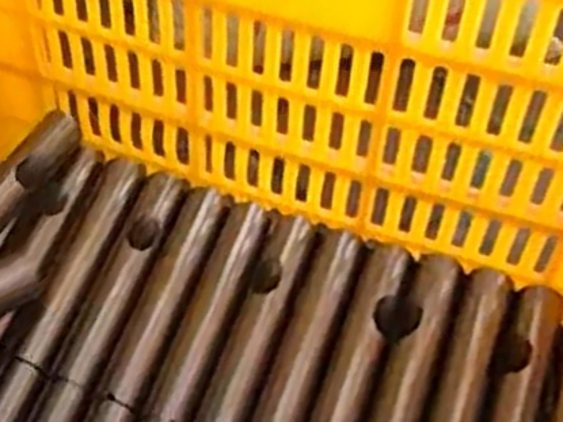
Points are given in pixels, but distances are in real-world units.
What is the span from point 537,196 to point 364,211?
9.2cm

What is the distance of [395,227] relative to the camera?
21.84 inches

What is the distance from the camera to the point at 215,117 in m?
0.536

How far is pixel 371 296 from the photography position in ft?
1.771

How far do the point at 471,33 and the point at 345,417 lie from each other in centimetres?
19.0

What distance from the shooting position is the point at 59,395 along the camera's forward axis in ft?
1.632

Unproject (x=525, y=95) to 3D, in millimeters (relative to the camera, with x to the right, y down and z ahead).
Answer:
(104, -50, 453)

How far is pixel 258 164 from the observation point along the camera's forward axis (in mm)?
550

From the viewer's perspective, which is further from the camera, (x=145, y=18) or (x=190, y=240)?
(x=190, y=240)

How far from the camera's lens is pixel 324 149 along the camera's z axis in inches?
20.72

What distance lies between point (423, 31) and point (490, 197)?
107 millimetres

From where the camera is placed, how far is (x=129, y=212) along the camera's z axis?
0.568 meters

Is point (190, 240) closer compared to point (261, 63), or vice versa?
point (261, 63)

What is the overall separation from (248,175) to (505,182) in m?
0.135

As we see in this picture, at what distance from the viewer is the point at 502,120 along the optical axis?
47.1cm

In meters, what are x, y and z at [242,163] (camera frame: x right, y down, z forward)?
(-0.022, -0.026, 0.554)

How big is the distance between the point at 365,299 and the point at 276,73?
0.129 metres

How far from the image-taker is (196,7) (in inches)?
18.87

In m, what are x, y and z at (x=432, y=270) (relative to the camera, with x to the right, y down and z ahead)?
(0.079, 0.032, 0.553)

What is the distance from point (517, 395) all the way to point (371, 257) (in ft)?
0.336
